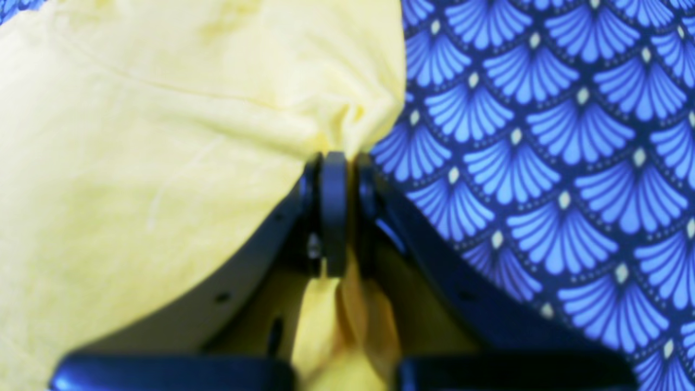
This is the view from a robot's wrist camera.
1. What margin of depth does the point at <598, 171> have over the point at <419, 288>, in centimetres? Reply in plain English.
That's about 4.3 centimetres.
